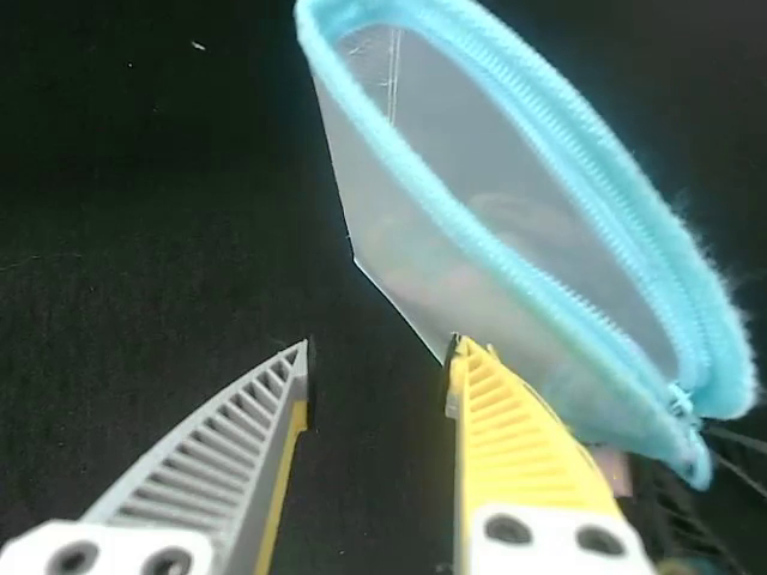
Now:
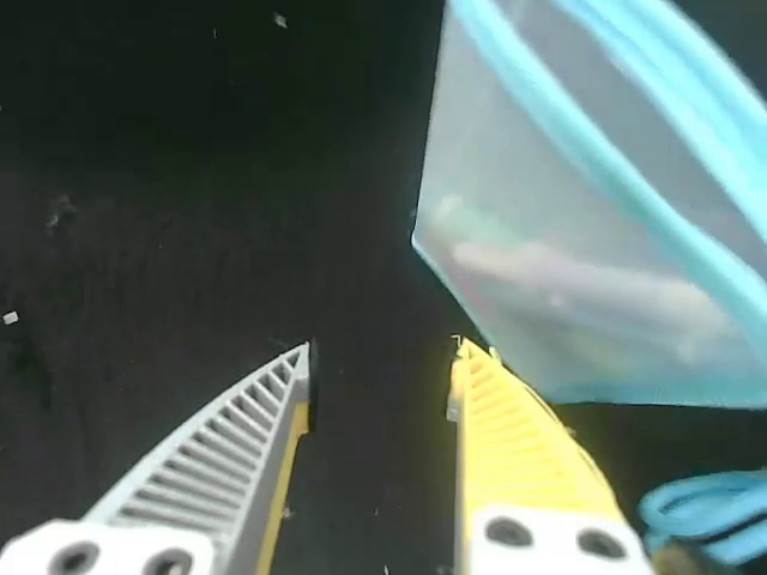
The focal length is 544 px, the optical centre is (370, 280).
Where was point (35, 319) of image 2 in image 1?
out of view
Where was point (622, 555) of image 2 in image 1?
on the gripper
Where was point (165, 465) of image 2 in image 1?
on the gripper
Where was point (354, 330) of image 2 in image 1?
hidden
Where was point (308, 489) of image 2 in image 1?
hidden
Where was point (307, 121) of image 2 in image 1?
[239, 168]
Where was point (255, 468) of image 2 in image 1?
on the gripper
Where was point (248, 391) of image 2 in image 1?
on the gripper
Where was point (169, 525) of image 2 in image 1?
on the gripper
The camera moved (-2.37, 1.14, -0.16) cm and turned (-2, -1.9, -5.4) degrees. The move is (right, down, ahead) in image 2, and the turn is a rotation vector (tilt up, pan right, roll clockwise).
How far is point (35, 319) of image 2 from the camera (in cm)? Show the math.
Same point in image 1: out of view, so can't triangulate
Estimated depth ≈ 29.9 cm
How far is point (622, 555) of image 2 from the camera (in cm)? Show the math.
Same point in image 1: it moves with the camera, so can't triangulate
Estimated depth ≈ 7.3 cm
